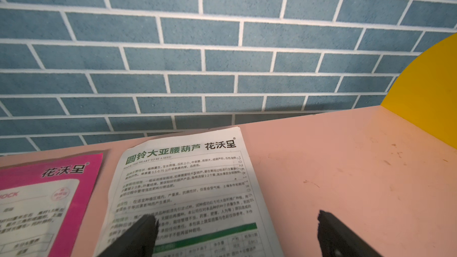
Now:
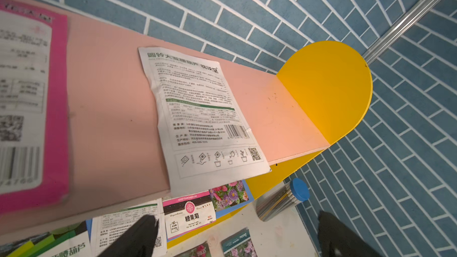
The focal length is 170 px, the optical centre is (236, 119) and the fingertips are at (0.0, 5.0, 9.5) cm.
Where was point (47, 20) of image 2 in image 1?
[79, 171]
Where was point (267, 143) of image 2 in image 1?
out of view
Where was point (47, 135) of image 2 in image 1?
out of view
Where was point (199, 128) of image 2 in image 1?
out of view
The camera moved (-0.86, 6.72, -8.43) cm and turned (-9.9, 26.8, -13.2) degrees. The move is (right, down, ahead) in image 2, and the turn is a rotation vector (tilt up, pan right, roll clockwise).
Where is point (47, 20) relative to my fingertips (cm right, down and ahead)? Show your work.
In image 1: (79, 171)
Lens distortion: small
Corrected for the turn = (79, 171) rotated by (9.9, -26.8, 13.2) degrees = (-222, 88)
Disparity in x = -222 - 47 = -269 px
Pixels from centre = -222 - 236 = -458 px
Depth = (focal length × move right - pixels from centre × move ahead) / disparity = (170 × (-0.86) - (-458) × (-8.43)) / (-269) = (-146.2 - 3860.94) / (-269) = -4007.14 / (-269) = 14.9 cm
Right of the camera ≈ -16.5 cm
Down from the camera ≈ -8.2 cm
From the fingertips = (right, down, depth) - fingertips = (-16.5, -8.2, 14.9) - (0.0, 5.0, 9.5) = (-16.5, -13.2, 5.4) cm
Between the fingers? no
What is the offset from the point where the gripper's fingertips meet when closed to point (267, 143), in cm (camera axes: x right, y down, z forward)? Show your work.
In image 1: out of view, so can't triangulate
Depth ≈ 22.6 cm
Right of the camera ≈ 4.1 cm
Down from the camera ≈ 3.0 cm
From the fingertips = (right, down, depth) - fingertips = (4.1, 3.0, 22.6) - (0.0, 5.0, 9.5) = (4.1, -2.0, 13.1) cm
Between the fingers? no
